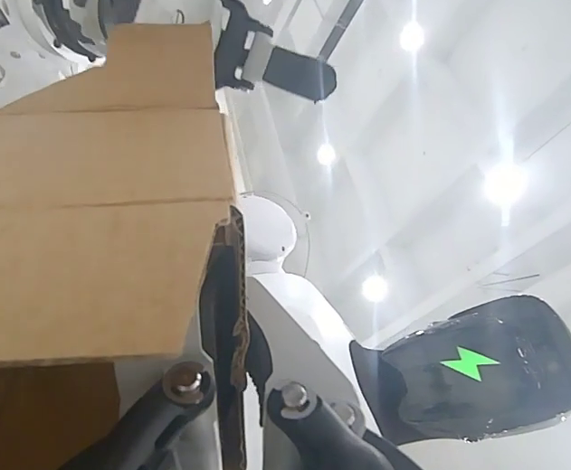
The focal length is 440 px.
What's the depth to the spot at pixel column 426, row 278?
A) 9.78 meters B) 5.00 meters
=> B) 5.00 meters
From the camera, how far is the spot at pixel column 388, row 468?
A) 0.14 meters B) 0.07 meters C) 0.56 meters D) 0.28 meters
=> B) 0.07 meters
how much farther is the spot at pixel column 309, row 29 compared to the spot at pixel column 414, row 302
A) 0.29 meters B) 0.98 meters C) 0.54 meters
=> B) 0.98 meters
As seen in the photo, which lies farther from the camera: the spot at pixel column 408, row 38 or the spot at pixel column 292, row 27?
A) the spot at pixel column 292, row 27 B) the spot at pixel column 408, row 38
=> A) the spot at pixel column 292, row 27
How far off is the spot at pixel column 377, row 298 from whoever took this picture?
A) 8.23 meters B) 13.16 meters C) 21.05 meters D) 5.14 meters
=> D) 5.14 meters
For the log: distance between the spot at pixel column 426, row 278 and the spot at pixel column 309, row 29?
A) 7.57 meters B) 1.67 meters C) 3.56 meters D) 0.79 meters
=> C) 3.56 meters
